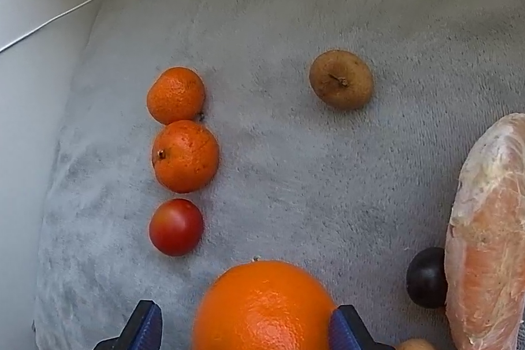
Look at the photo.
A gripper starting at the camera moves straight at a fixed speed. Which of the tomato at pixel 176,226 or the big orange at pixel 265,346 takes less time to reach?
the big orange

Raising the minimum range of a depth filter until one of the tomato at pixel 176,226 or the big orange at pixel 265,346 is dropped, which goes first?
the big orange

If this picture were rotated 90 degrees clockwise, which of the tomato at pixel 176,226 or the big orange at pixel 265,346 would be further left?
the big orange

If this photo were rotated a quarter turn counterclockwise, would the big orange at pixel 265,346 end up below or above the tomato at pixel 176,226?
above

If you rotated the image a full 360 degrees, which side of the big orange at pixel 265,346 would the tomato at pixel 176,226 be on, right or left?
left

